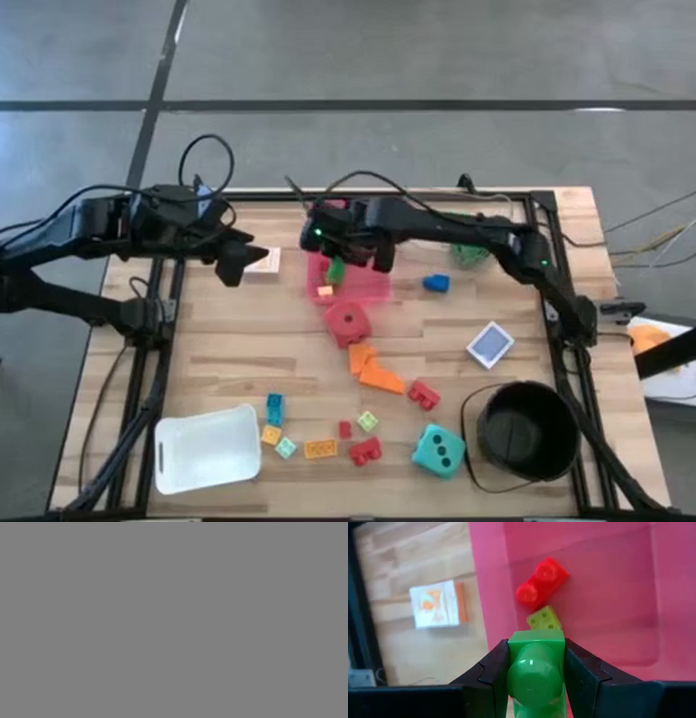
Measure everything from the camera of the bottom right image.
the red brick at (542, 580)_width (meters)	0.036
the red brick at (542, 580) longest dimension (meters)	0.061
farthest of the red brick at (542, 580) and the printed card at (438, 603)	printed card
the small yellow-green brick at (544, 620) z-depth (meters)	0.214
